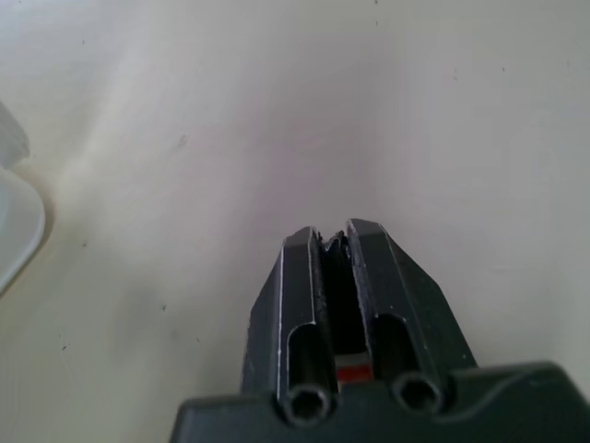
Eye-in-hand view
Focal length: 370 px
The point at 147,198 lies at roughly 0.12 meters from the camera.
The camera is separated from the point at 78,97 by 0.14 meters.
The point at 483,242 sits 0.10 meters from the camera.
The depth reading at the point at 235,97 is 0.13 meters.
